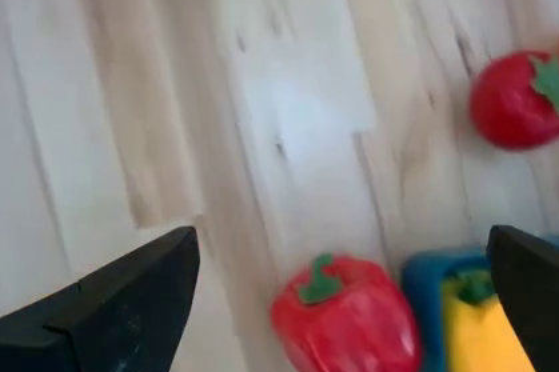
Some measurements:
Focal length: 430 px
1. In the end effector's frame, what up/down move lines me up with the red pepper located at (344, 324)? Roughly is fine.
Move the gripper 0.10 m down.
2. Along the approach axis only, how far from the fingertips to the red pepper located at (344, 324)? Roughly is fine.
0.09 m along the approach axis.
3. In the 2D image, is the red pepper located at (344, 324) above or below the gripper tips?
The red pepper located at (344, 324) appears below the gripper tips in the 2D image.
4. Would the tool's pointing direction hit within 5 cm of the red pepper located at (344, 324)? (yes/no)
no
